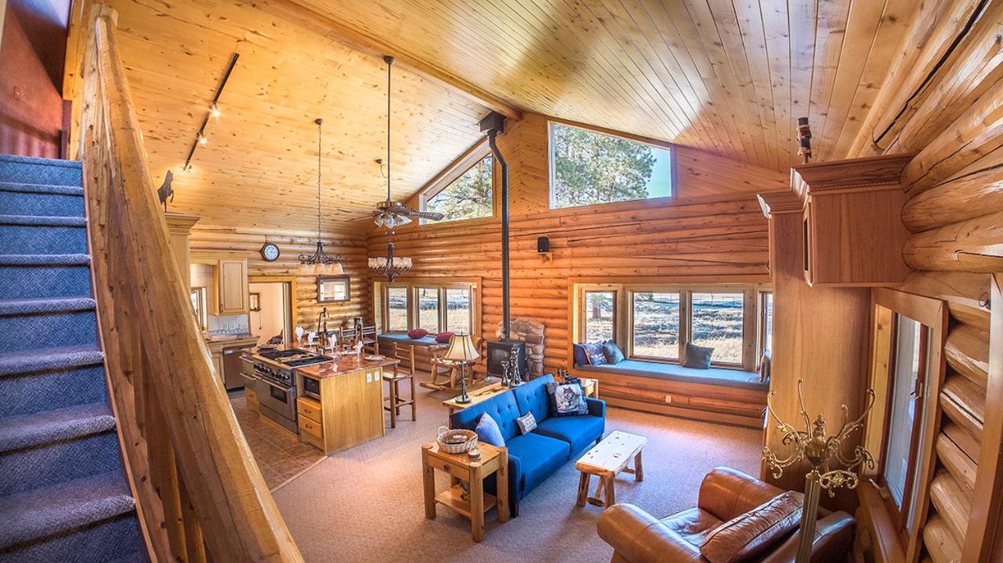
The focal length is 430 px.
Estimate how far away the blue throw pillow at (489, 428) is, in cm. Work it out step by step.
Endpoints: (483, 412), (500, 447)
Real size: about 35.7 cm
Size in the image = sqrt((500 - 483)^2 + (447 - 412)^2) = 39 px
Distance from the camera = focal length * real size / size in the image = 430 * 35.7 / 39 = 393.6 cm
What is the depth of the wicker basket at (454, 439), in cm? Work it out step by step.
Endpoints: (436, 439), (477, 443)
Real size: about 35.8 cm
Size in the image = sqrt((477 - 436)^2 + (443 - 439)^2) = 41 px
Distance from the camera = focal length * real size / size in the image = 430 * 35.8 / 41 = 375.5 cm
